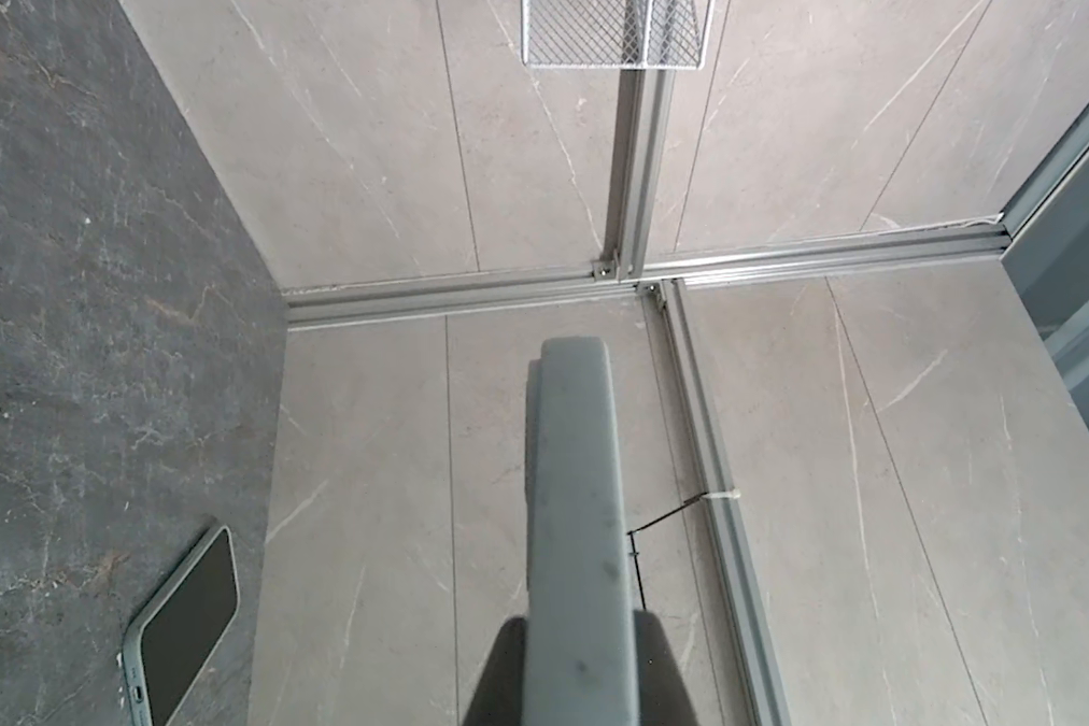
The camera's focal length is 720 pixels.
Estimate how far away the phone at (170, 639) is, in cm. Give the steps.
Actual span ≈ 14.6 cm
Edge pixels: (128, 709), (231, 540)
Apparent span = √((231 − 128)² + (709 − 540)²) = 198 px
Depth = focal length × actual span / apparent span = 720 × 14.6 / 198 = 53.1 cm
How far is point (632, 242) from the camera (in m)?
0.862
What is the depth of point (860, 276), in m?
0.974
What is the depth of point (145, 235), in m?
0.528
